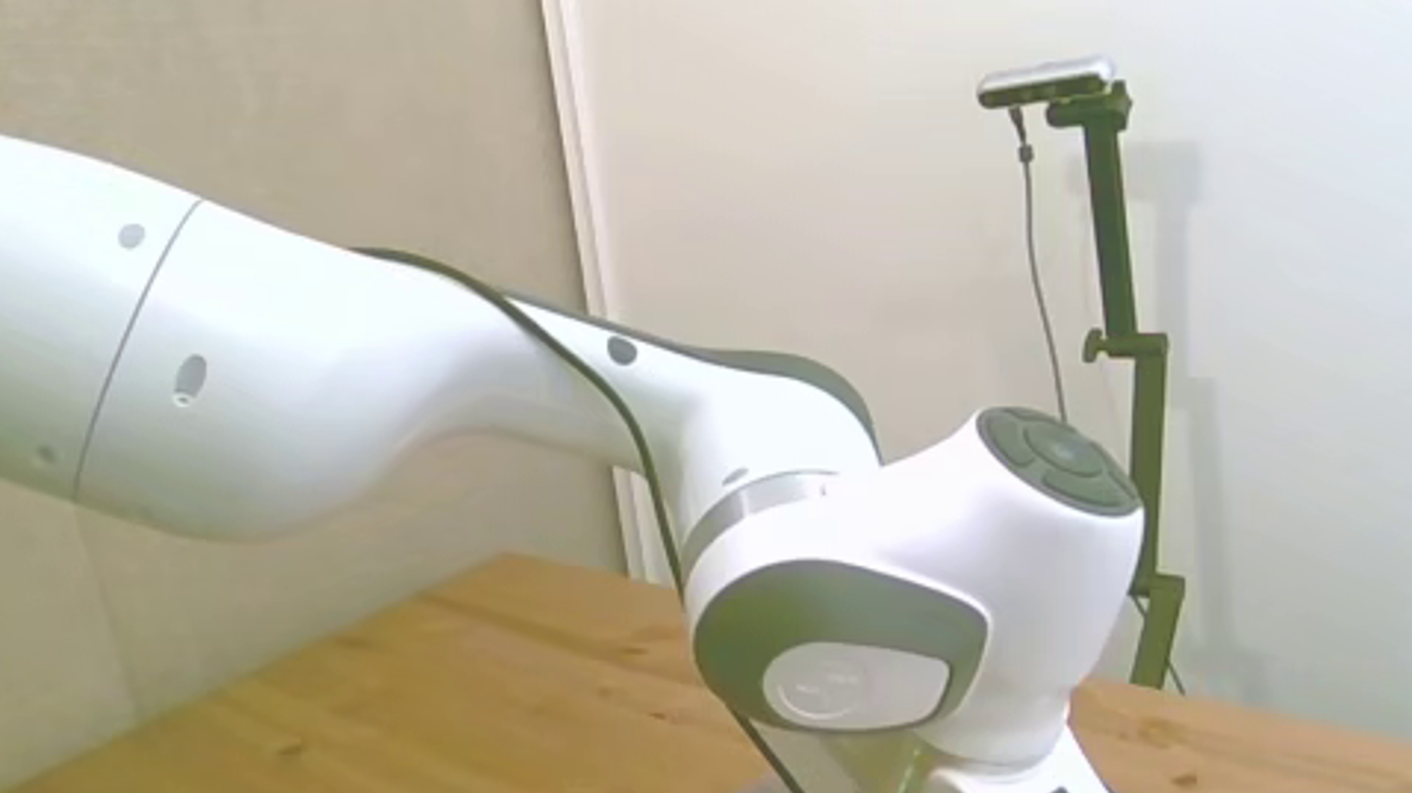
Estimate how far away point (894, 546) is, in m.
0.421
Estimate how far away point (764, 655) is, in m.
0.419
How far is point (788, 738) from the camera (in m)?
0.605
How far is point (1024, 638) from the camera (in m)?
0.438
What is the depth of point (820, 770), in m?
0.586
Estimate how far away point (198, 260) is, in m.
0.345
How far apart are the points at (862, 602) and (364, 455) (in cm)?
18.0
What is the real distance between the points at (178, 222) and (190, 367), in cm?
5.3
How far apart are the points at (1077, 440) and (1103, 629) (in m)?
0.074
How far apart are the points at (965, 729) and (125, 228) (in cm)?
35.9
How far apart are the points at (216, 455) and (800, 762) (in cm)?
36.5
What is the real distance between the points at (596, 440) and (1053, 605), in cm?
20.1
